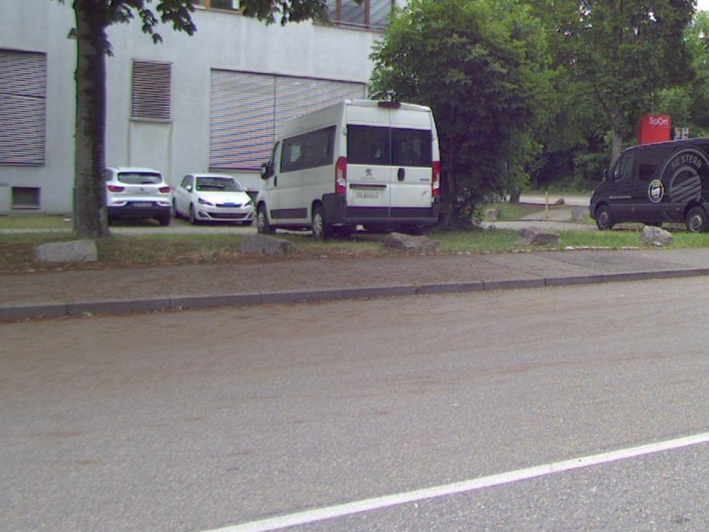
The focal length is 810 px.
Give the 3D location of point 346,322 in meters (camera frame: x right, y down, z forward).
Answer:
(-0.05, 0.54, 8.36)

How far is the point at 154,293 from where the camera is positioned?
31.1 ft

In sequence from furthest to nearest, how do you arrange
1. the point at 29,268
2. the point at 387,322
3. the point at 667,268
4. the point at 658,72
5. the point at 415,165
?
the point at 658,72 → the point at 415,165 → the point at 667,268 → the point at 29,268 → the point at 387,322

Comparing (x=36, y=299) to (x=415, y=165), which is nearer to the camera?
(x=36, y=299)

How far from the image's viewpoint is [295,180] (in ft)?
51.9

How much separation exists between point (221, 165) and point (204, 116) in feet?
5.75

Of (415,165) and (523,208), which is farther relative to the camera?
(523,208)

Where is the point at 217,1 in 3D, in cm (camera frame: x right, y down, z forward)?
(-584, -1105, 3583)

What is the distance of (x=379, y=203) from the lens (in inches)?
573

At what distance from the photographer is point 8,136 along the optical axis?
27162 millimetres

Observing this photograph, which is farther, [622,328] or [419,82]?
[419,82]

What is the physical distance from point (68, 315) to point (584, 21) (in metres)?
22.5

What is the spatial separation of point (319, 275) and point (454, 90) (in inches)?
321

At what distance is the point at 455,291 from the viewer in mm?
10230

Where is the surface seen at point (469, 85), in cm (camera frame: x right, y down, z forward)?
(244, -368, 1686)

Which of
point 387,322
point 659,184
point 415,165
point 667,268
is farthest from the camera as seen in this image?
point 659,184

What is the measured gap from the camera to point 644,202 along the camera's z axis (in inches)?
782

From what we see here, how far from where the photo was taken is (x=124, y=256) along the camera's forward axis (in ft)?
39.0

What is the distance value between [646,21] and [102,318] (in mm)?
21444

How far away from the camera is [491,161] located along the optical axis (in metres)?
18.0

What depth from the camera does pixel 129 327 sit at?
817cm

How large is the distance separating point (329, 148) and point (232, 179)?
44.2 feet

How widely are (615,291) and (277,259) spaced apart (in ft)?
15.9
